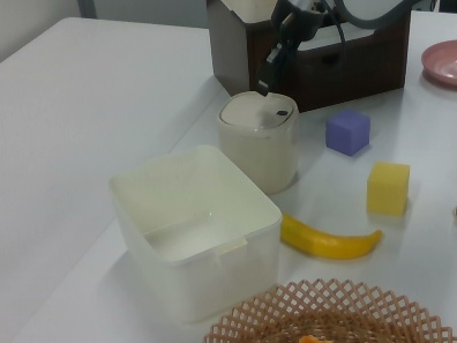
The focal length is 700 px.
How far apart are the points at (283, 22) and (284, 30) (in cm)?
1.2
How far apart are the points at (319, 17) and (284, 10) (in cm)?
5.2
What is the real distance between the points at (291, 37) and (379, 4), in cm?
20.3
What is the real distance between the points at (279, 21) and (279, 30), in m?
0.014
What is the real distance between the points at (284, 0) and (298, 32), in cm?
5.1
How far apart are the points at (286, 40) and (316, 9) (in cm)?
7.1
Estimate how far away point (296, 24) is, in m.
1.045
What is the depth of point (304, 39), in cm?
106.5
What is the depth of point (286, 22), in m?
1.048
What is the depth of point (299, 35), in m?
1.056
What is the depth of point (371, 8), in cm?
88.8
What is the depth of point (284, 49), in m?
1.071
